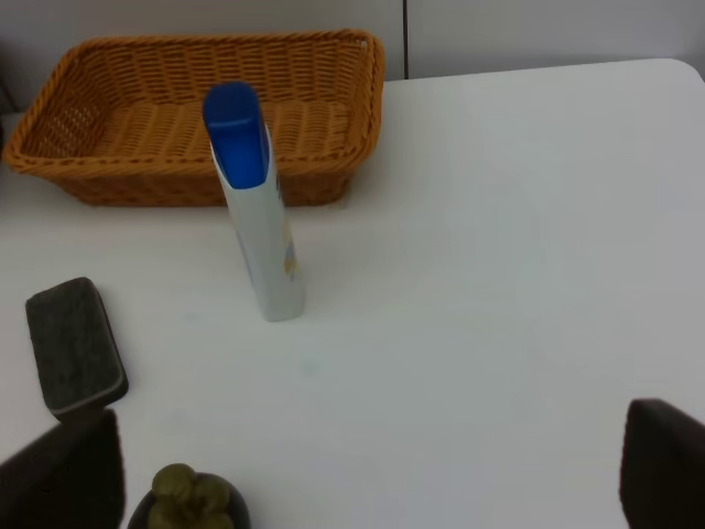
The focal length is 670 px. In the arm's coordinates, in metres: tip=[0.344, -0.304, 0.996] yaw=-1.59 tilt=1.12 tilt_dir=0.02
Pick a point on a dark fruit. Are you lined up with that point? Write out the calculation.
Dark fruit: pixel (188, 497)
Where the gripper would land if lowered straight down: below the image
Error right in the image ≈ -0.089 m
Error up in the image ≈ 0.075 m
Image right, in the arm's axes = (cos(yaw), sin(yaw)) = (cos(-1.59), sin(-1.59)) = (-0.019, -1.000)
Image up, in the arm's axes = (-sin(yaw), cos(yaw)) = (1.000, -0.019)
Move = error right × image right + error up × image up = -0.089 × (-0.019, -1.000) + 0.075 × (1.000, -0.019) = (0.077, 0.088) m
Goal = tip + move = (0.344, -0.304) + (0.077, 0.088) = (0.421, -0.216) m
Distance to move = √(0.077² + 0.088²) = 0.117 m
Lined up (within 0.02 m)? 0.117 ≥ 0.02, so no
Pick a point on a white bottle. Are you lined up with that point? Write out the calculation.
White bottle: pixel (255, 204)
Where the gripper would land if lowered straight down: below the image
Error right in the image ≈ -0.062 m
Error up in the image ≈ 0.223 m
Image right, in the arm's axes = (cos(yaw), sin(yaw)) = (cos(-1.59), sin(-1.59)) = (-0.019, -1.000)
Image up, in the arm's axes = (-sin(yaw), cos(yaw)) = (1.000, -0.019)
Move = error right × image right + error up × image up = -0.062 × (-0.019, -1.000) + 0.223 × (1.000, -0.019) = (0.224, 0.058) m
Goal = tip + move = (0.344, -0.304) + (0.224, 0.058) = (0.568, -0.246) m
Distance to move = √(0.224² + 0.058²) = 0.231 m
Lined up (within 0.02 m)? 0.231 ≥ 0.02, so no
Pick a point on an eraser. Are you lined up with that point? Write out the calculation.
Eraser: pixel (75, 347)
Where the gripper would land if lowered straight down: below the image
Error right in the image ≈ -0.193 m
Error up in the image ≈ 0.198 m
Image right, in the arm's axes = (cos(yaw), sin(yaw)) = (cos(-1.59), sin(-1.59)) = (-0.019, -1.000)
Image up, in the arm's axes = (-sin(yaw), cos(yaw)) = (1.000, -0.019)
Move = error right × image right + error up × image up = -0.193 × (-0.019, -1.000) + 0.198 × (1.000, -0.019) = (0.202, 0.189) m
Goal = tip + move = (0.344, -0.304) + (0.202, 0.189) = (0.546, -0.115) m
Distance to move = √(0.202² + 0.189²) = 0.277 m
Lined up (within 0.02 m)? 0.277 ≥ 0.02, so no
